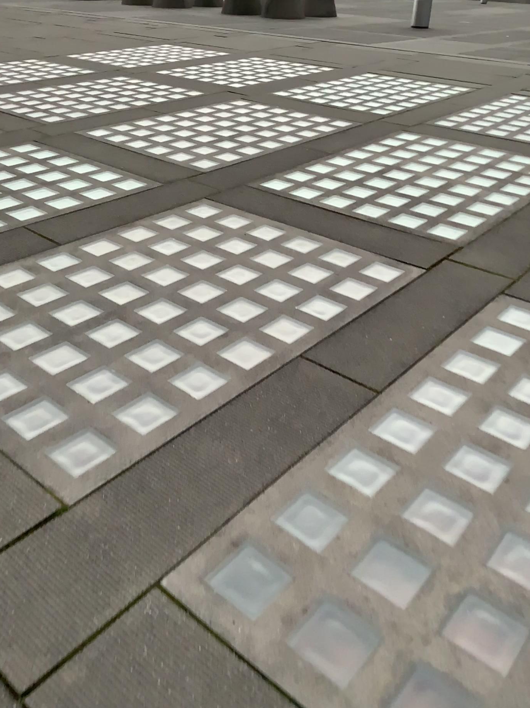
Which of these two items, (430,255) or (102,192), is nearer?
(430,255)

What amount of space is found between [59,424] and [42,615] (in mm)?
775

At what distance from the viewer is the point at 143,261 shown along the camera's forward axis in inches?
132

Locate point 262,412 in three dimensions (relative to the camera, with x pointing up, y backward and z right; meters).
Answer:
(-0.21, -2.25, -0.01)

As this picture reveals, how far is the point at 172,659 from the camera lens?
1.45 m

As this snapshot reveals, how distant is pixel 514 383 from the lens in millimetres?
2423

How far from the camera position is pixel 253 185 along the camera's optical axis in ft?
14.6

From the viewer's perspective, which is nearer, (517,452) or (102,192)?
(517,452)

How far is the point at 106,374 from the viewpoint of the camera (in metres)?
2.45

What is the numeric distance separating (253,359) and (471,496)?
1.02m

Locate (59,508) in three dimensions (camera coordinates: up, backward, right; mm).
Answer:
(-459, -1840, -612)

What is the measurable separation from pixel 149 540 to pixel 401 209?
306 cm

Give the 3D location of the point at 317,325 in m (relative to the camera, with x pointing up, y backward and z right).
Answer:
(0.13, -2.78, 0.24)

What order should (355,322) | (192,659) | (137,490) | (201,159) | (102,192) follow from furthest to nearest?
(201,159), (102,192), (355,322), (137,490), (192,659)

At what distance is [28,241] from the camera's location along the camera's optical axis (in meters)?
3.56

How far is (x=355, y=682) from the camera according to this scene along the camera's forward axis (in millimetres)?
1418

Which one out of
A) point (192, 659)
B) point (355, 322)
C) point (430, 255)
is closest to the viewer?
point (192, 659)

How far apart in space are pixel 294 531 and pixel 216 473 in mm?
329

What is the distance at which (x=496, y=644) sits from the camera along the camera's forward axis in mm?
1506

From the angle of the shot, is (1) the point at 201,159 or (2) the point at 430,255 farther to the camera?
(1) the point at 201,159

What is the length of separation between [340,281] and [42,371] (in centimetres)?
154

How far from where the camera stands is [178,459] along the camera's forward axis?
2036 mm

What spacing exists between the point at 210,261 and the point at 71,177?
1810mm
